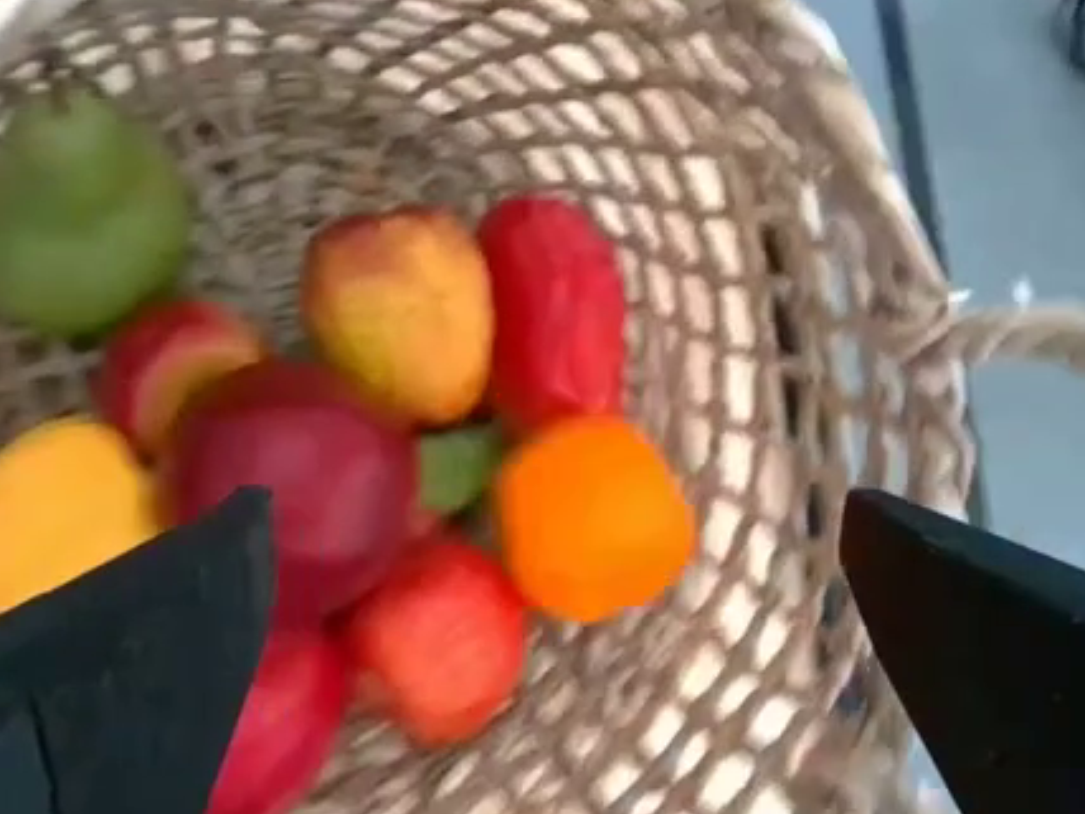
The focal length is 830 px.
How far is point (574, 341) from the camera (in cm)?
31.9
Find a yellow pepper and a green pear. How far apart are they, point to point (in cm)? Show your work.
Yellow pepper: pixel (21, 518), depth ≈ 24.7 cm
Green pear: pixel (72, 216), depth ≈ 26.7 cm
Gap across the image ≈ 9.5 cm
Depth gap = 26.7 - 24.7 = 2.0 cm
Total distance = √(gap across the image² + depth gap²) = √(9.5² + 2.0²) = 9.7 cm
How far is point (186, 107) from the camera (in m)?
0.347
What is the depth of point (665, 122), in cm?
30.4
